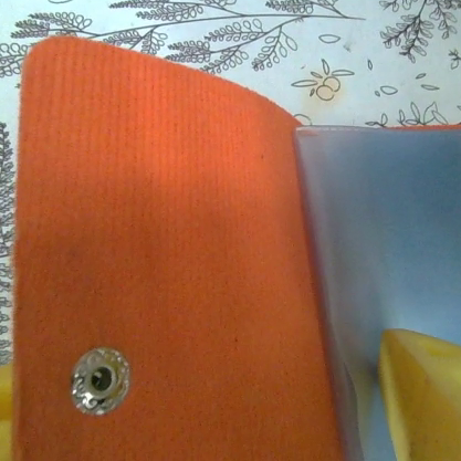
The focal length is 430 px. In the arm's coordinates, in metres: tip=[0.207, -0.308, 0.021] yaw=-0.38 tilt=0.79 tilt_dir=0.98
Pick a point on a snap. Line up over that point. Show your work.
Snap: at (101, 380)
Going straight down, the gripper lands at: (250, 354)
Offset right in the image ≈ -0.028 m
Offset up in the image ≈ -0.003 m
Image right, in the arm's axes = (cos(yaw), sin(yaw)) = (cos(-0.38), sin(-0.38)) = (0.929, -0.371)
Image up, in the arm's axes = (-sin(yaw), cos(yaw)) = (0.371, 0.929)
Move = offset right × image right + offset up × image up = -0.028 × (0.929, -0.371) + (-0.003) × (0.371, 0.929) = (-0.027, 0.008) m
Target = tip + move = (0.207, -0.308) + (-0.027, 0.008) = (0.180, -0.300) m
Distance to move = √((-0.027)² + 0.008²) = 0.028 m
Lined up before moving (within 0.02 m)? 0.028 ≥ 0.02, so no
